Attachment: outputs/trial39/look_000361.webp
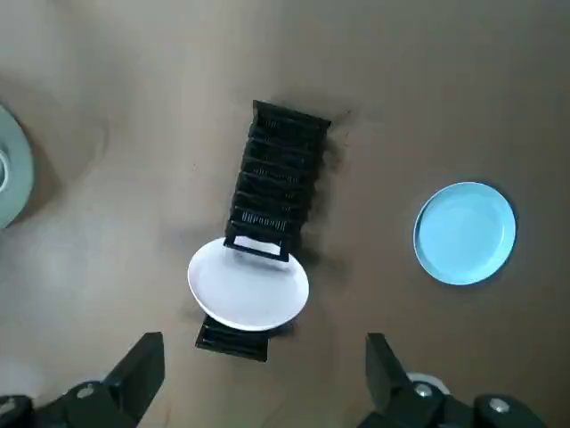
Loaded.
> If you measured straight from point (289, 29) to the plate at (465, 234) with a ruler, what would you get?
46.3 centimetres
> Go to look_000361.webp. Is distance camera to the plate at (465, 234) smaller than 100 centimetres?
yep
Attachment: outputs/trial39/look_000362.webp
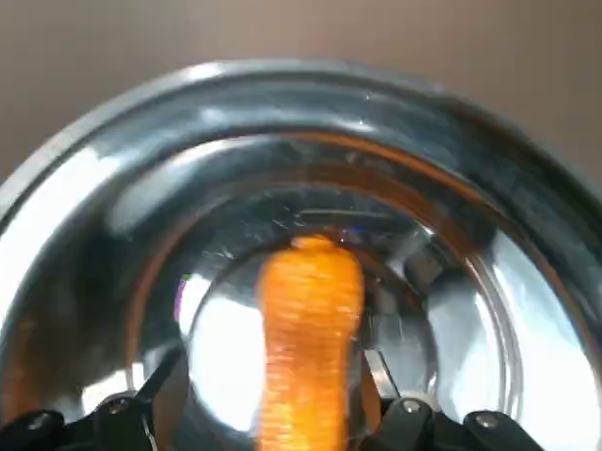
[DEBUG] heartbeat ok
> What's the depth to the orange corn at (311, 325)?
16.6 centimetres
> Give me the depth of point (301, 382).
16.8 centimetres
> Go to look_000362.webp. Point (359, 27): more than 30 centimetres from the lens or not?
nope
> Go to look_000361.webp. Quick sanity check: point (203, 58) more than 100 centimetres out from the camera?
nope
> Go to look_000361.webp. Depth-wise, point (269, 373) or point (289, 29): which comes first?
point (289, 29)
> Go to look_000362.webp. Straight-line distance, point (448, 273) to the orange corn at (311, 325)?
8.0 centimetres
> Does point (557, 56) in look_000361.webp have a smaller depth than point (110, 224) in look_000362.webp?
nope
